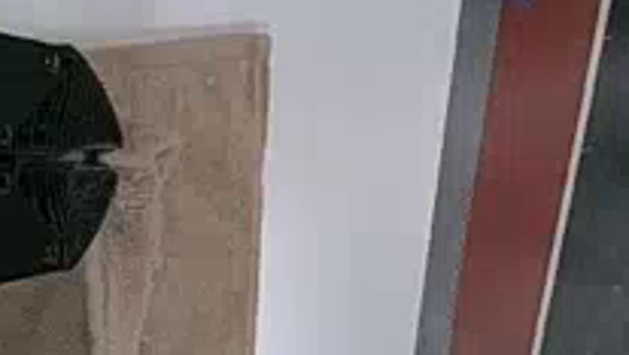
Which is farther out, pixel [587, 37] or pixel [469, 183]?
pixel [587, 37]
Which is farther out, pixel [445, 289] or pixel [366, 292]?
pixel [445, 289]
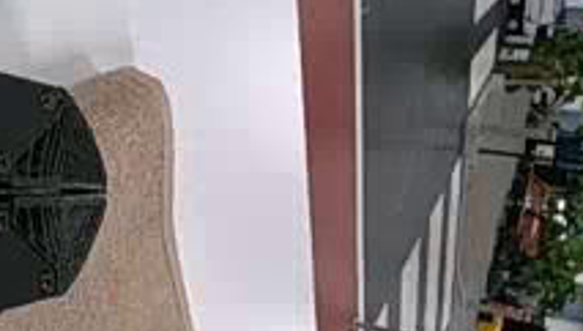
Which is farther out, pixel [299, 184] or pixel [562, 42]?
pixel [562, 42]
Which is farther out, pixel [340, 294] or pixel [324, 53]?
pixel [340, 294]
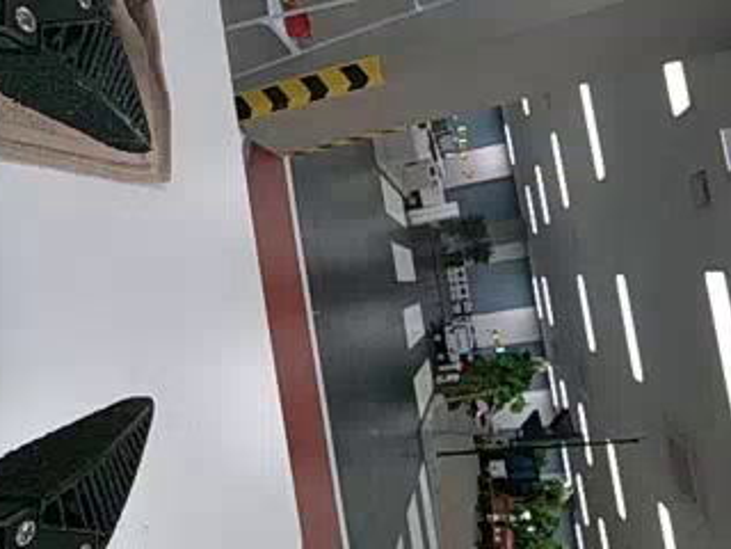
Which is farther out, pixel [37, 243] or pixel [670, 438]?
pixel [670, 438]
Which is farther out, pixel [133, 385] or pixel [430, 353]?
pixel [430, 353]
